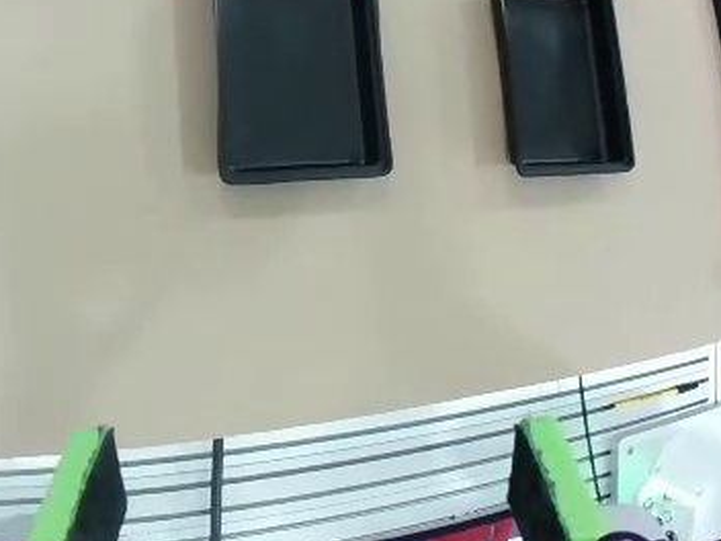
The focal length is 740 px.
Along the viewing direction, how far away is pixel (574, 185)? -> Somewhere near 0.684 m.
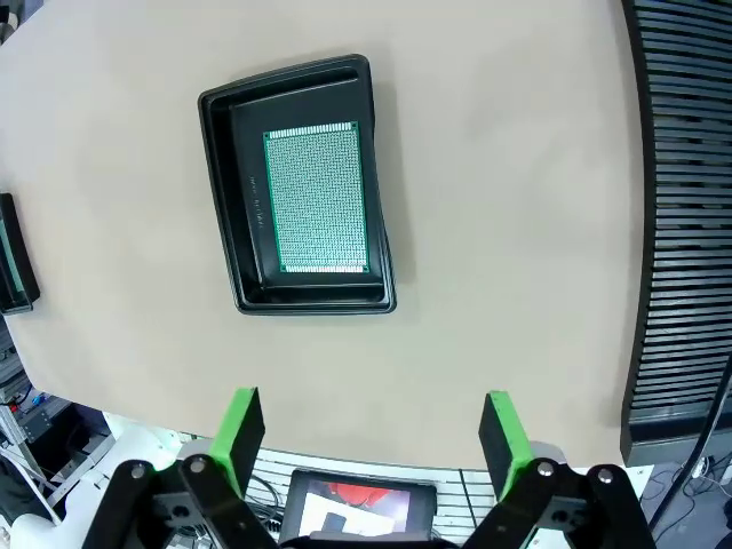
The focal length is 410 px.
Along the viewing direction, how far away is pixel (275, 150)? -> Somewhere near 0.313 m.
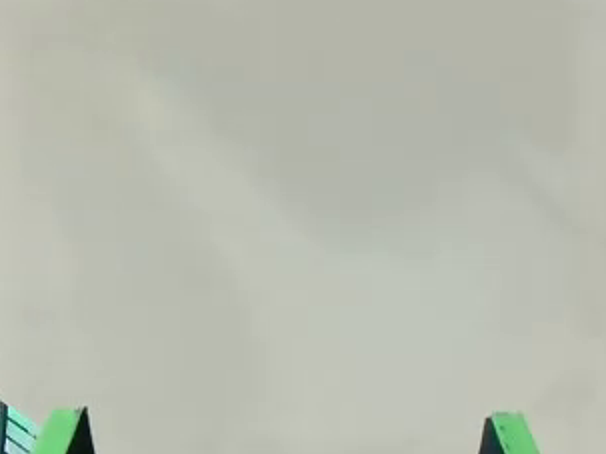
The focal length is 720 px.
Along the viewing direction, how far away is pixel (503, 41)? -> Somewhere near 0.246 m.
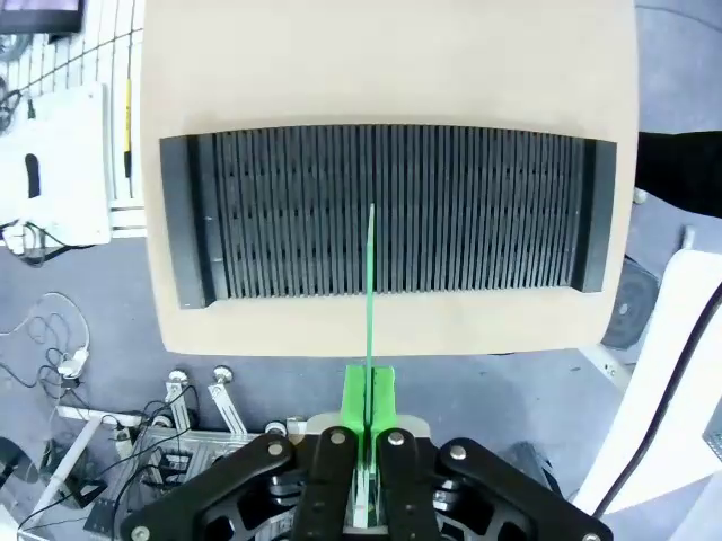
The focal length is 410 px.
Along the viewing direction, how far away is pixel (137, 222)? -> Somewhere near 0.540 m.
